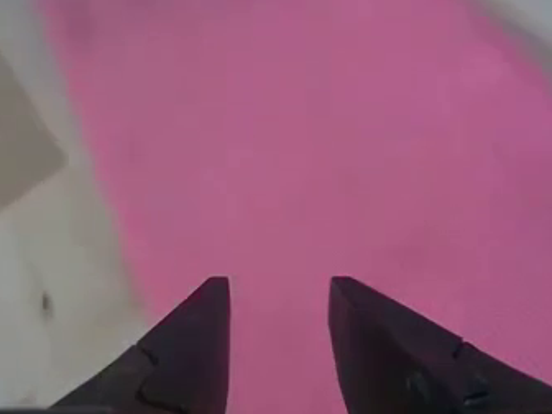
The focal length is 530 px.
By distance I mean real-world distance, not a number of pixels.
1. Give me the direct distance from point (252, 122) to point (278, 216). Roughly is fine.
4 cm
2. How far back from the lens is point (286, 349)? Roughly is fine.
16 cm
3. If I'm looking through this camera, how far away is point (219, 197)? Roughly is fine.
19 cm
